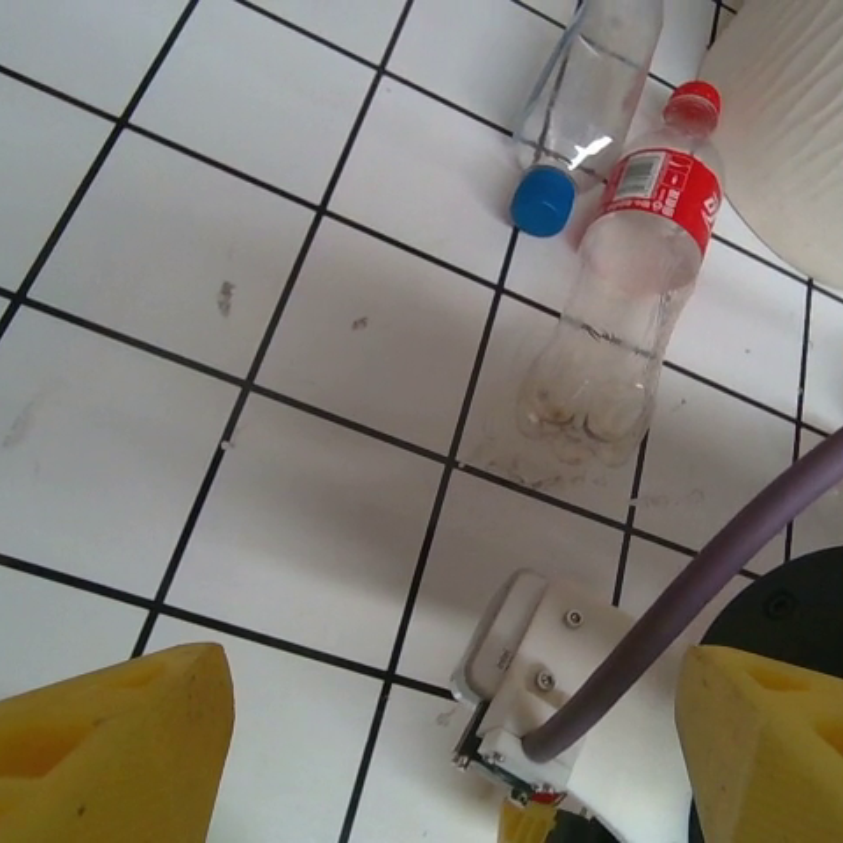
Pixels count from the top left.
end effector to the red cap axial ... 37.4 cm
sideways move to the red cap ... Right 14.4 cm
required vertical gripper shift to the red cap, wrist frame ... Up 7.0 cm
